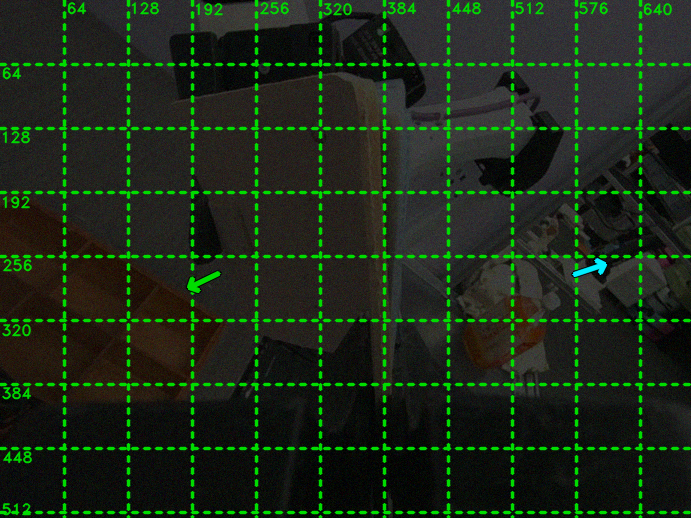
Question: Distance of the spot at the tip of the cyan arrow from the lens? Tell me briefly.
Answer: The depth is 140 centimetres.

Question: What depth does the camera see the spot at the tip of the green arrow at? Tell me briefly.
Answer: The spot at the tip of the green arrow sits about 63 centimetres away.

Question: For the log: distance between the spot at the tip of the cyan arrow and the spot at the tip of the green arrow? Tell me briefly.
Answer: It comes to 128 centimetres.

